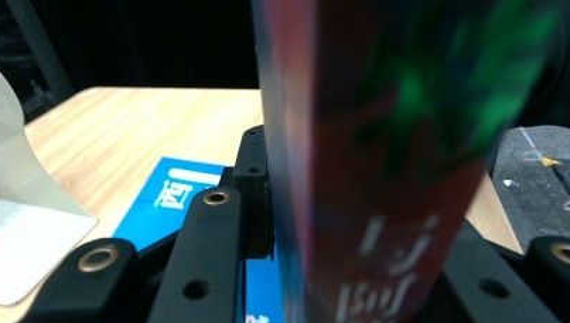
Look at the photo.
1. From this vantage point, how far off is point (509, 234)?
Approximately 23.5 centimetres.
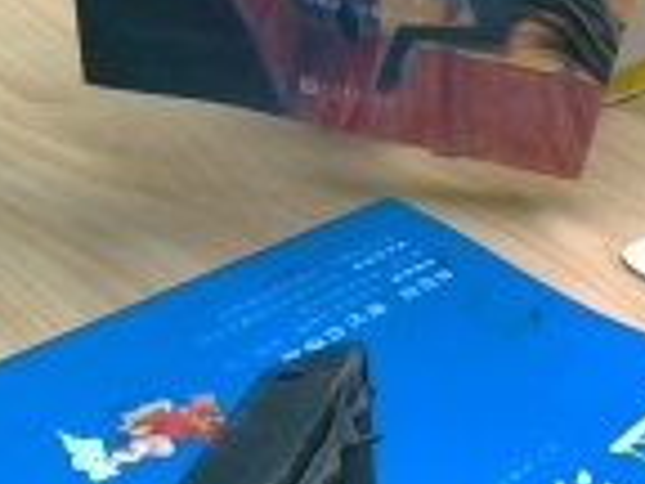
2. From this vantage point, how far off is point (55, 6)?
Approximately 52.0 centimetres.
